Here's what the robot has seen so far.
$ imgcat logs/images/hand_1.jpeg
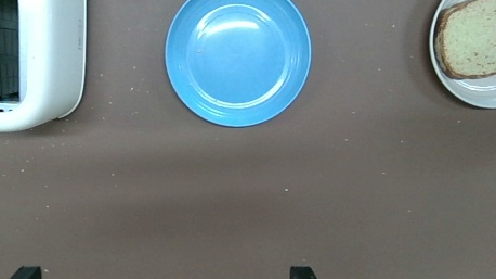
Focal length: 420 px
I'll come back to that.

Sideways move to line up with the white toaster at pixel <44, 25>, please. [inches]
left: 5.7 inches
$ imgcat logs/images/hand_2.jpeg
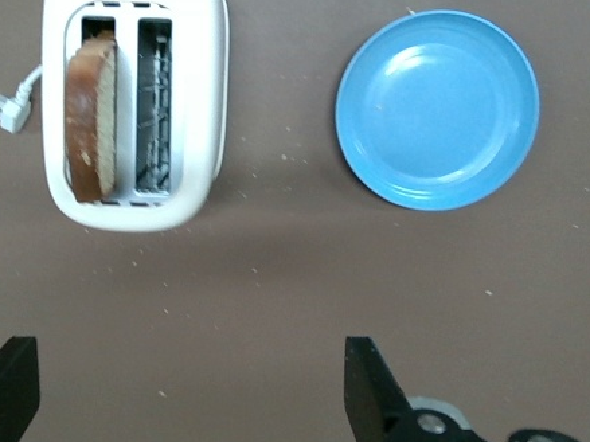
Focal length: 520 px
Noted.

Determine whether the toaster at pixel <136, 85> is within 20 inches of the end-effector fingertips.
yes
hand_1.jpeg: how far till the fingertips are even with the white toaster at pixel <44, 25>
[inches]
11.0 inches
